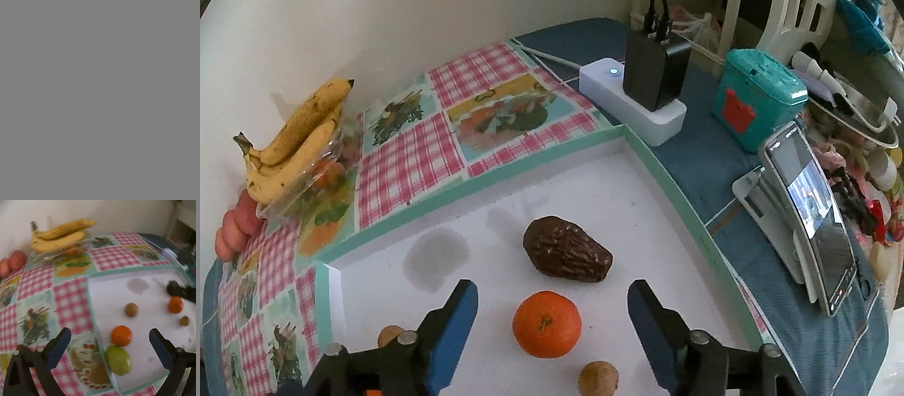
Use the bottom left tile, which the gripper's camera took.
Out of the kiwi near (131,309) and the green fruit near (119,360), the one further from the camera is the kiwi.
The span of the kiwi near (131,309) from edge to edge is 25 mm.
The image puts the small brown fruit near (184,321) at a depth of 170 mm.
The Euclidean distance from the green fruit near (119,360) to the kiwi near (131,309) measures 88 mm.
